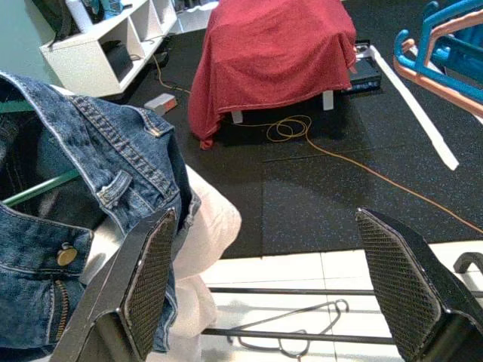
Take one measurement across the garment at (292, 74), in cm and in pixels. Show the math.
Actual size ≈ 61.5 cm
Endpoints: (196, 74), (347, 74)
Apparent size = 347 − 196 = 151 px
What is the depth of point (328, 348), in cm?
76.6
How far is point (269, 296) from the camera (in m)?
0.894
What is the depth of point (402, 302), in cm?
8.2
